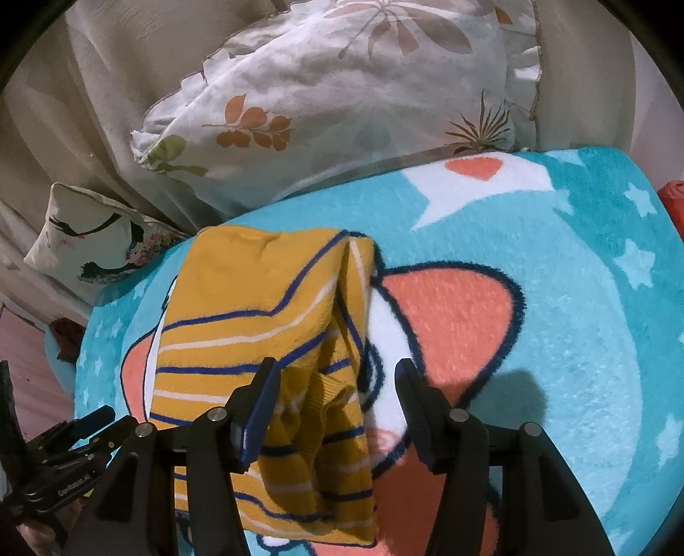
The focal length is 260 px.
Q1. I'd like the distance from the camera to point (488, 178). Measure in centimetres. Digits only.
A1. 20.5

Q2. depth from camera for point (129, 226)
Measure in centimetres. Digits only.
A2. 33.2

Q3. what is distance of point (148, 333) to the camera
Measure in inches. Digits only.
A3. 12.5

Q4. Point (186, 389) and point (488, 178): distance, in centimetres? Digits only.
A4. 31.8

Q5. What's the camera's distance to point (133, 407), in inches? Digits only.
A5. 10.4

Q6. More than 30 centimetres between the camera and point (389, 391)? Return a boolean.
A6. False

